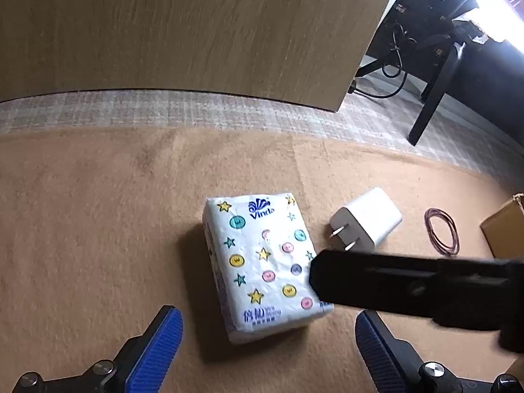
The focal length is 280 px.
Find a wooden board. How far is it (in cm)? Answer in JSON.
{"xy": [157, 12], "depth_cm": 15.7}
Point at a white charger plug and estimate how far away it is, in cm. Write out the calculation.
Position in the image: (367, 224)
Opposite edges: (346, 204), (378, 244)
Size in the image = √((378 - 346)² + (244 - 204)²) = 51 px
True size ≈ 3.4 cm
Depth = focal length × true size / size in the image = 280 × 3.4 / 51 = 18.7 cm
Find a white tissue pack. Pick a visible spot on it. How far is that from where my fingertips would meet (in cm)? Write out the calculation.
Where the fingertips would meet: pixel (268, 308), depth ≈ 13.1 cm
White tissue pack: pixel (263, 265), depth ≈ 13.6 cm
Ahead = object depth - fingertip depth = 13.6 - 13.1 = 0.5 cm
Right of the fingertips ≈ -0.3 cm
Down from the fingertips ≈ -2.0 cm
Total distance = √(ahead² + right² + down²) = √(0.5² + (-0.3)² + (-2.0)²) = 2.1 cm
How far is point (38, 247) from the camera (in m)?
0.124
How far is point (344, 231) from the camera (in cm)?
18.7
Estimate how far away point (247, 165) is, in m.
0.200
